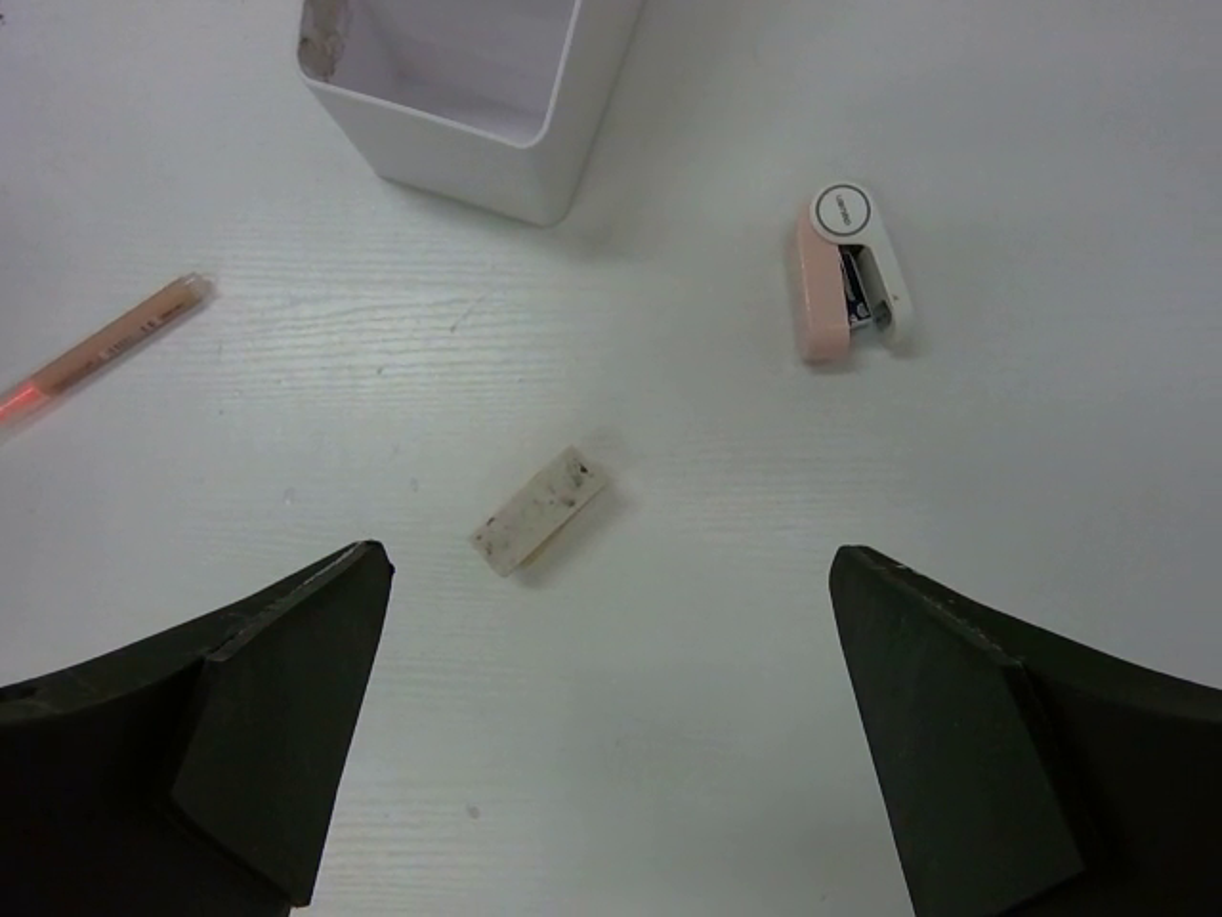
**Moving the white divided plastic box located at <468, 100> toward the dirty beige eraser: up or down, as seen in the picture?
A: up B: down**
B: down

**The gripper's maximum opening is 1cm. Is the dirty beige eraser too wide to go between the fingers?
A: Yes B: No**
A: Yes

